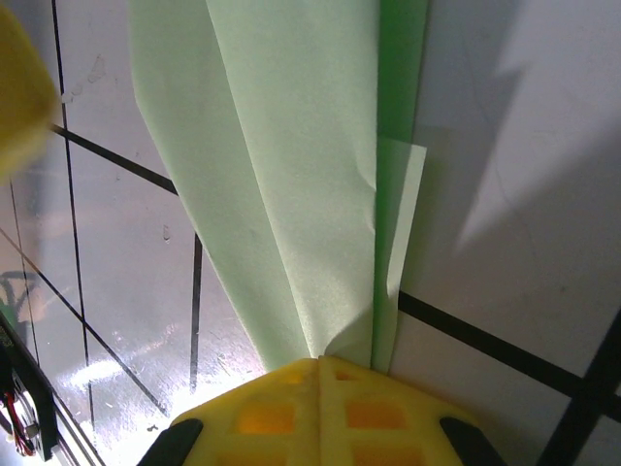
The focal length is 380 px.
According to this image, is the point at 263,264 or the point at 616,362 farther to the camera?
the point at 263,264

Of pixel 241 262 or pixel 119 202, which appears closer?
pixel 241 262

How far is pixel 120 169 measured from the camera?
142 mm

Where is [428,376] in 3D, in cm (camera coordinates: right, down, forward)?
(2.4, 2.8, 7.6)

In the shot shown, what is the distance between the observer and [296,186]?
8.6cm

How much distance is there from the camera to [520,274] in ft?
0.201

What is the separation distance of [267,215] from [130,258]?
0.085 metres

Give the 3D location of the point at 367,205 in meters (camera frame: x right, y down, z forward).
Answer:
(0.011, -0.006, 0.076)

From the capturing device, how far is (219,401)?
0.230ft

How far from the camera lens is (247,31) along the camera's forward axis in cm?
8.5

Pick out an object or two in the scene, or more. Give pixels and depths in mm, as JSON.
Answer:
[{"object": "paper plane", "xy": [292, 165], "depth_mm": 85}]

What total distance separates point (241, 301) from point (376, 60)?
0.071 m

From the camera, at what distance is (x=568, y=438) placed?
0.203ft

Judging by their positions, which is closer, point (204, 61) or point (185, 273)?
point (204, 61)

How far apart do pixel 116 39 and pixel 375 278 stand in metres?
0.116

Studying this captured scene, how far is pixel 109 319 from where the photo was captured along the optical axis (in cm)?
18.1

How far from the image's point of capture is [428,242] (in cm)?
7.0

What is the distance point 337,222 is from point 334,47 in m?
0.034
